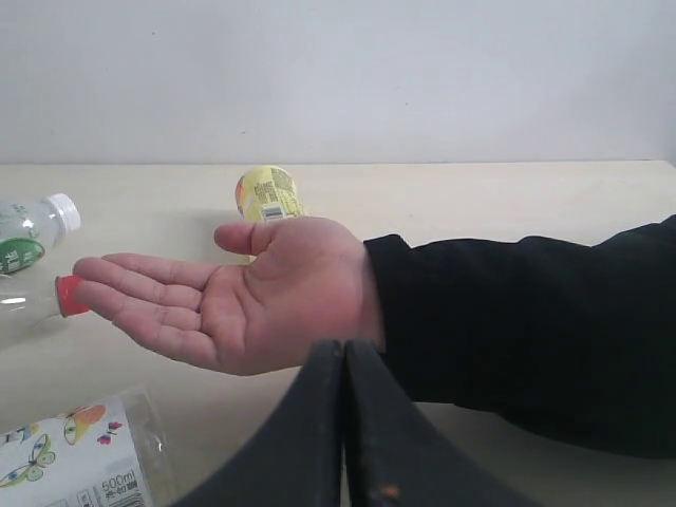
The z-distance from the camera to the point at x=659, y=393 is 22.8 centimeters.
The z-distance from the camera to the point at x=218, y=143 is 66.5 centimeters.
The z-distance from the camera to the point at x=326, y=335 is 23.8 centimeters.
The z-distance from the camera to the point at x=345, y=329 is 23.8 centimeters.
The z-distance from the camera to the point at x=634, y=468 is 31.6 centimeters.
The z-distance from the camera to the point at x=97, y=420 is 28.1 centimeters.
